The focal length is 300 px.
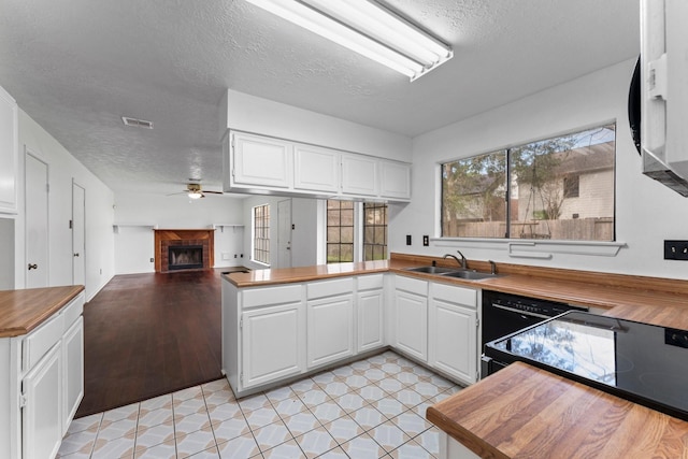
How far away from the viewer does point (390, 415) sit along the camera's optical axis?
1969mm

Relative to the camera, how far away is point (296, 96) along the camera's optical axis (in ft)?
7.89

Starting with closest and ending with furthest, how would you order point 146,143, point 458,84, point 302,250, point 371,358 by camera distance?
point 458,84, point 371,358, point 146,143, point 302,250

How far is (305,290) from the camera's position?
7.92 feet

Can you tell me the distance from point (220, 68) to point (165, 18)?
0.47 m

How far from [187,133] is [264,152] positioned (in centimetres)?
147

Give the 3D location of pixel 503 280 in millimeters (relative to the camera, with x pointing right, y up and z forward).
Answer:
(1213, -384, 2250)

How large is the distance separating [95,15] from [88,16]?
4 cm

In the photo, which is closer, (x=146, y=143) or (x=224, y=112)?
(x=224, y=112)

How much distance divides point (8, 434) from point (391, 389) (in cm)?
207

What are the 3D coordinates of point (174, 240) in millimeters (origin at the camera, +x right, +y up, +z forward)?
(-4893, -311, 8555)

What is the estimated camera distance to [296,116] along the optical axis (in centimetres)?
262

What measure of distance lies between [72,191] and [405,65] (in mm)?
4745

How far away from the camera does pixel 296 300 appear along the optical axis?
2.36 m

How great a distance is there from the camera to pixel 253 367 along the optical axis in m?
2.17

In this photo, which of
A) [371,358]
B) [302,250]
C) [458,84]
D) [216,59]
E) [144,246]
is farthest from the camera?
[144,246]

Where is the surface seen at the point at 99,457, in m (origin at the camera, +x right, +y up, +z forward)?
(-1.36, -1.26, 1.64)

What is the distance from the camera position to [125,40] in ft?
5.55

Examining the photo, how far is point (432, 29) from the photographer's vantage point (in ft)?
5.39

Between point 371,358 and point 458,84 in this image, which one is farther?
point 371,358

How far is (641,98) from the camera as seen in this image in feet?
1.69

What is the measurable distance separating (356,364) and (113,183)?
22.4ft

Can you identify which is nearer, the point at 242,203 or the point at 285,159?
the point at 285,159
